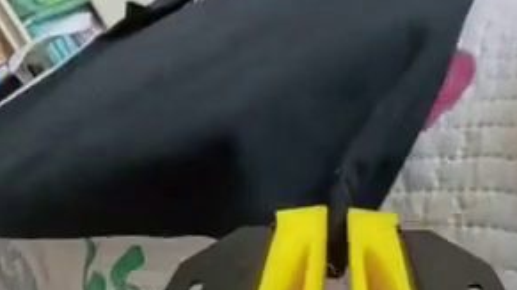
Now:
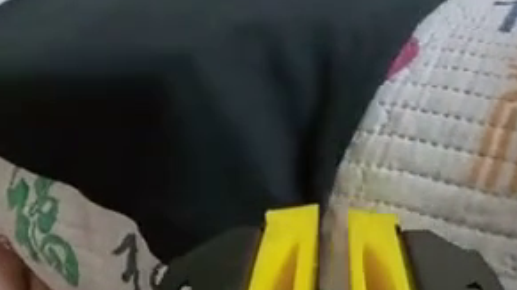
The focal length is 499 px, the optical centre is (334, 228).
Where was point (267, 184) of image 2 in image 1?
hidden
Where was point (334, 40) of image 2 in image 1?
[379, 66]
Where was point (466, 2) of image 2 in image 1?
[499, 0]
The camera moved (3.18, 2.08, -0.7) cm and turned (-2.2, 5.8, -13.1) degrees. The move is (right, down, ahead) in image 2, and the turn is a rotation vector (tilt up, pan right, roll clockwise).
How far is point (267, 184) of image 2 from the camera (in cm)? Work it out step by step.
In image 1: hidden, so can't triangulate
Depth by eye ≈ 34.6 cm
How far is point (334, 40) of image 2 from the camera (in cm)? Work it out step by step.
In image 1: (379, 66)
Lens distortion: too large to triangulate
Depth by eye ≈ 37.8 cm
